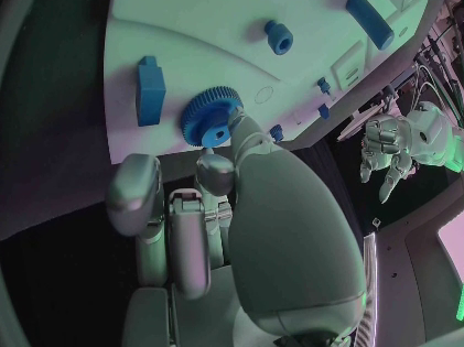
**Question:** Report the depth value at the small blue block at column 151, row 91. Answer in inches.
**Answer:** The small blue block at column 151, row 91 sits about 2.2 inches away.

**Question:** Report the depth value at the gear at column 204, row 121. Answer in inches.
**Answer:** The gear at column 204, row 121 sits about 4.6 inches away.

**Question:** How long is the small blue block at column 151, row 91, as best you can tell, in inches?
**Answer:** That's around 1.2 inches.

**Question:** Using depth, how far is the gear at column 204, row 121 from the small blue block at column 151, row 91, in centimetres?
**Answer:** Just about 6.1 centimetres.

